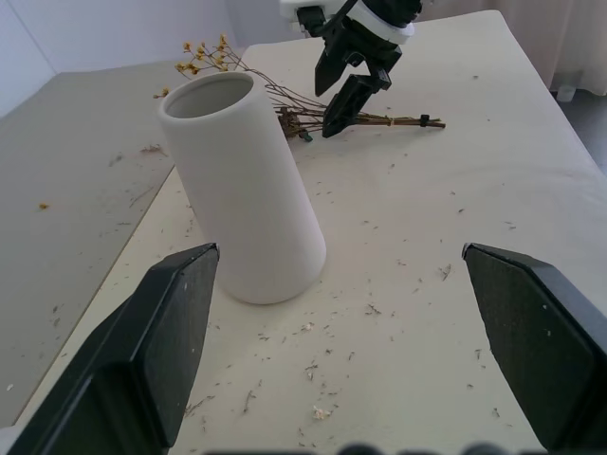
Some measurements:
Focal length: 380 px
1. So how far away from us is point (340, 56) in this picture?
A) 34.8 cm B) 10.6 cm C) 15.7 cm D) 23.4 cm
A
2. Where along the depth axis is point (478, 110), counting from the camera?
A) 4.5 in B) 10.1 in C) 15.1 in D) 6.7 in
C
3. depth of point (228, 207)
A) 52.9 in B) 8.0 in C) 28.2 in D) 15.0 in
B
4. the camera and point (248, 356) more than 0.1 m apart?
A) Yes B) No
A
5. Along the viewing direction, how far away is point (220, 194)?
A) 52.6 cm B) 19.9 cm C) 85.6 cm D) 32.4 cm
B
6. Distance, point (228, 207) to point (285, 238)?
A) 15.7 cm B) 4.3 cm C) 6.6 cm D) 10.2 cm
B
